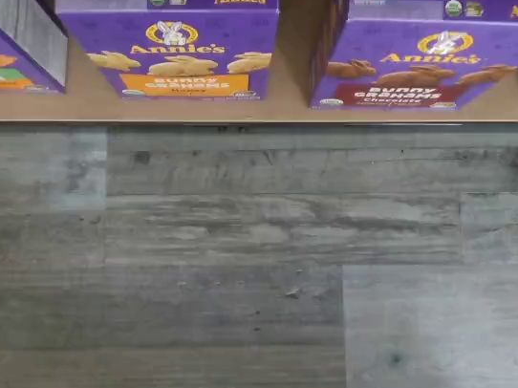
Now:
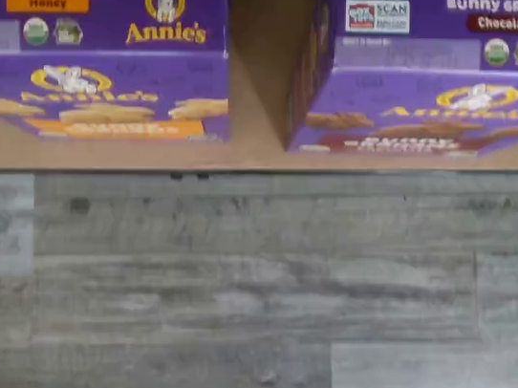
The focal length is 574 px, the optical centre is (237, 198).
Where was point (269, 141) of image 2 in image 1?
[295, 100]
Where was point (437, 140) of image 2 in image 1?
[423, 90]
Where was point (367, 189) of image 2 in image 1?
[372, 144]
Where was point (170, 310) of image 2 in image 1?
[214, 239]
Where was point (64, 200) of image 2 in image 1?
[130, 153]
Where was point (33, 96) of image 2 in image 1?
[140, 48]
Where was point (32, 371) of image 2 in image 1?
[105, 286]
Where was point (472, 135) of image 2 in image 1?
[448, 82]
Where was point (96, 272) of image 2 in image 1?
[155, 209]
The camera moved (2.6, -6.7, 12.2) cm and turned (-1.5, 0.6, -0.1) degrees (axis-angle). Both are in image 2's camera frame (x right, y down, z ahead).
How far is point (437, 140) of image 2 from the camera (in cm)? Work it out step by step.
Match in image 1: (423, 90)
Lens distortion: small
Corrected for the turn = (423, 90) rotated by (1.5, -0.6, 0.1) degrees = (418, 75)
Disparity in y = 75 - 140 = -65 px
Pixels from centre = 75 - 198 = -123 px
Depth = (focal length * move down - pixels from centre * move ahead) / disparity = (574 * (-6.7) - (-123) * 12.2) / (-65) = (-3845.8 - (-1500.6)) / (-65) = -2345.2 / (-65) = 36.1 cm
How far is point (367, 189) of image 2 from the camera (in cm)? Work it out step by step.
Match in image 1: (372, 144)
Lens distortion: small
Corrected for the turn = (372, 144) rotated by (1.5, -0.6, 0.1) degrees = (366, 129)
Disparity in y = 129 - 189 = -60 px
Pixels from centre = 129 - 198 = -69 px
Depth = (focal length * move down - pixels from centre * move ahead) / disparity = (574 * (-6.7) - (-69) * 12.2) / (-60) = (-3845.8 - (-841.8)) / (-60) = -3004 / (-60) = 50.1 cm
